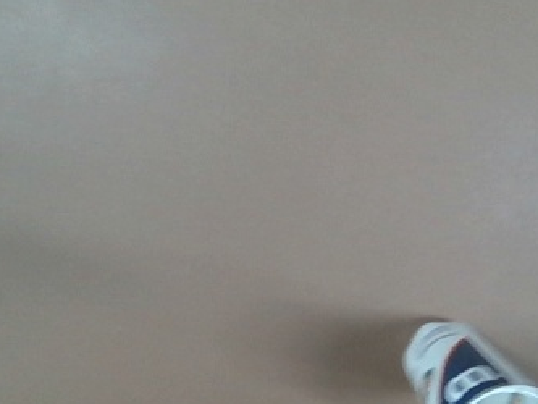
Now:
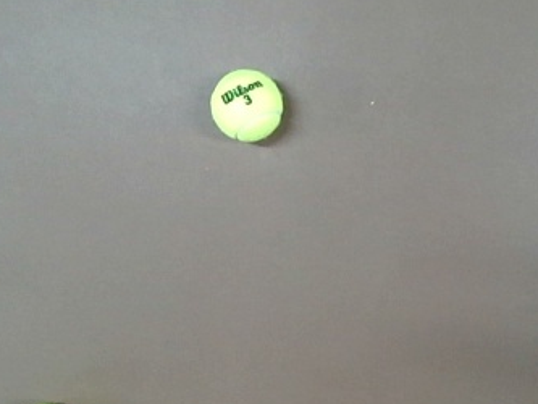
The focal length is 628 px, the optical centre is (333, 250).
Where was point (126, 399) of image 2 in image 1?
out of view
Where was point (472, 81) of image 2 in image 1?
out of view
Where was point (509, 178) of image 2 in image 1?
[173, 105]
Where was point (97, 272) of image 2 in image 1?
out of view
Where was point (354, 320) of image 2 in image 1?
out of view
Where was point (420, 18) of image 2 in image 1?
out of view
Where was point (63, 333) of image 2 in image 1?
out of view
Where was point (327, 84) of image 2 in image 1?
out of view
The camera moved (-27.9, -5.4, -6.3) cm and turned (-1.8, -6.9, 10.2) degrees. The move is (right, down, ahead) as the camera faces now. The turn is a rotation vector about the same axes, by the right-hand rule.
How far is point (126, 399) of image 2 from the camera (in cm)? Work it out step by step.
In image 1: out of view, so can't triangulate
Estimated depth ≈ 70.4 cm
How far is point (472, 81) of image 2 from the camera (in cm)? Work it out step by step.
In image 1: out of view, so can't triangulate
Estimated depth ≈ 62.6 cm
